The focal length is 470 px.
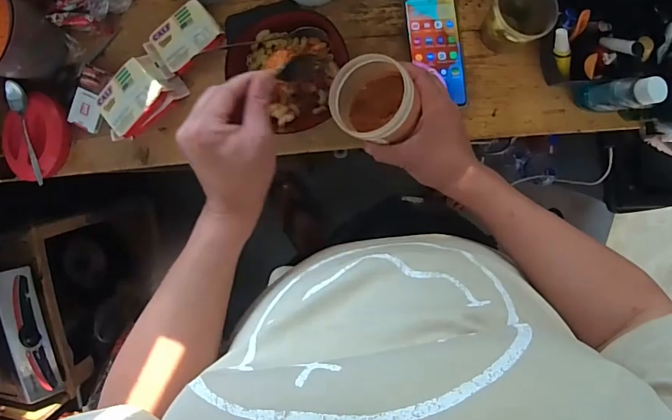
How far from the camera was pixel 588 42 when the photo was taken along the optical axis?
52.8 centimetres

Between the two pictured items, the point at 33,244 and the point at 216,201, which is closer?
the point at 216,201

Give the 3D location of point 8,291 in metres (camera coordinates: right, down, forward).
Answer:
(-0.658, 0.175, 0.773)

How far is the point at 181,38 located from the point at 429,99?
1.178 ft

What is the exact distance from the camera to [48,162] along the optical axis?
639mm

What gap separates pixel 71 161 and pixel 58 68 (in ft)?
0.495

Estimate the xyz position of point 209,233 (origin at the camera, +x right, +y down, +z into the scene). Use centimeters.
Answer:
(-11.0, 2.2, 40.5)

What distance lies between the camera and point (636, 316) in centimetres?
34.0

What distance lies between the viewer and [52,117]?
62.8cm

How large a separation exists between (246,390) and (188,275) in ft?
0.530

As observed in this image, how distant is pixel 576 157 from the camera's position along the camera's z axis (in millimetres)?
1106

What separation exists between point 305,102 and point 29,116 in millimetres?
448

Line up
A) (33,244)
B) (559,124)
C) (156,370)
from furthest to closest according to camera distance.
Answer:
(33,244)
(559,124)
(156,370)

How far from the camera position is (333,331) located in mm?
321

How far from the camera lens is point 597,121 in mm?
587

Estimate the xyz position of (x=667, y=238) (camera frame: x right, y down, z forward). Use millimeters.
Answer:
(1166, 126, 1377)

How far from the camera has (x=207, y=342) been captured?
0.406 meters

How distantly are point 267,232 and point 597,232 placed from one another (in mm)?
1094

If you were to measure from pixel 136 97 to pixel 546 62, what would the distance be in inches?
22.27

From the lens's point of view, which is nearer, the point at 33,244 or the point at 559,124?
the point at 559,124

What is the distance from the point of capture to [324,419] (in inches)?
9.14

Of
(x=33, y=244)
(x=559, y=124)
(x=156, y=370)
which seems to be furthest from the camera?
(x=33, y=244)
